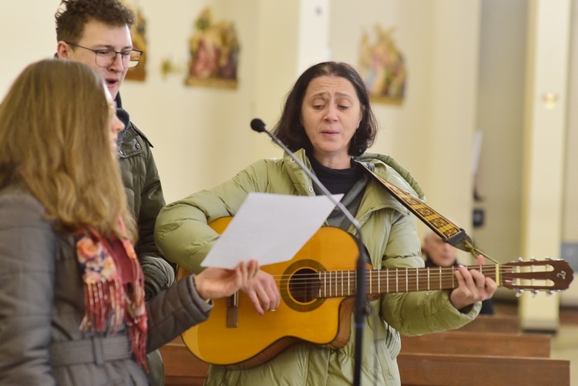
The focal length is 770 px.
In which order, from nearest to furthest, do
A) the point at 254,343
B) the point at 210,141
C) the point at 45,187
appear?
the point at 45,187
the point at 254,343
the point at 210,141

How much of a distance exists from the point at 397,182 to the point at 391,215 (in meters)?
0.14

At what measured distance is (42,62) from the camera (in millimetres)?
2094

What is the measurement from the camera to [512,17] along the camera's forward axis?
1191 centimetres

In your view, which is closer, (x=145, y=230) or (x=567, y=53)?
(x=145, y=230)

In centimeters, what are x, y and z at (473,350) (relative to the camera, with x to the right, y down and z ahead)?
(121, 103, 508)

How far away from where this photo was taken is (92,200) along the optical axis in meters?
2.06

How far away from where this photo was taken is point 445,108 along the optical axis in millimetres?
11438

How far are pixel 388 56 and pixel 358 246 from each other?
29.9 ft

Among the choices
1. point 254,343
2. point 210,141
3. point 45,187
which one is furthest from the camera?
point 210,141

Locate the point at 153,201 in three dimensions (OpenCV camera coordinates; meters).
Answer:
(-0.54, 0.03, 3.12)

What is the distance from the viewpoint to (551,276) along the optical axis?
2770mm

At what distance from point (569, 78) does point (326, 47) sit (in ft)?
13.3

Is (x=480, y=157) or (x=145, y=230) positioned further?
(x=480, y=157)

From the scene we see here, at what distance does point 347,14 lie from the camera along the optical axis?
1133cm

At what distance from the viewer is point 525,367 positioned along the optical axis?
3.88 meters

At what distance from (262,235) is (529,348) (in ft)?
10.6

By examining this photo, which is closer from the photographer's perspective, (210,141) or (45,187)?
(45,187)

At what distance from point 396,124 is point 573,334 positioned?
12.7 feet

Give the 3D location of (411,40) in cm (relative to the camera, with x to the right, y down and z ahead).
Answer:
(184, -229, 1166)

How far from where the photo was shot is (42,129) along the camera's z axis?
2055 mm

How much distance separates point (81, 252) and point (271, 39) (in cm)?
724

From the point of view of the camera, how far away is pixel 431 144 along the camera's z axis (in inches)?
456
